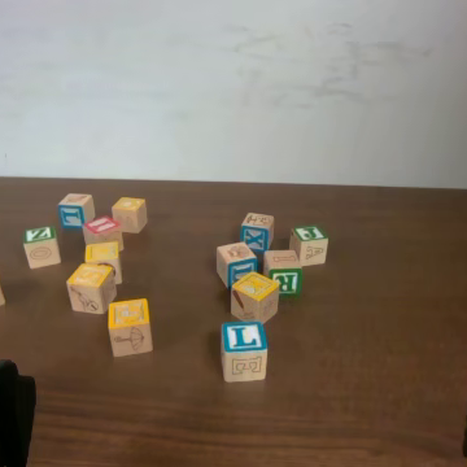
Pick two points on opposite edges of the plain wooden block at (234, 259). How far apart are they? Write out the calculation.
Actual size ~ 3.9 cm
Edges: (216, 272), (249, 250)
Size in the image = sqrt((249 - 216)**2 + (272 - 250)**2) = 40 px
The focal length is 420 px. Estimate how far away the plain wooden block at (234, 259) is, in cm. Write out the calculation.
Distance = focal length * actual size / size in the image = 420 * 3.9 / 40 = 41.0 cm
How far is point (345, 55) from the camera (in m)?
0.552
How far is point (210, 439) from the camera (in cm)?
26.9
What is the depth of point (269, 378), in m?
0.313
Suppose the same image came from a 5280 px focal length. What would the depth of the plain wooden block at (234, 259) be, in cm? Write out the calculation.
Distance = focal length * actual size / size in the image = 5280 * 3.9 / 40 = 514.8 cm
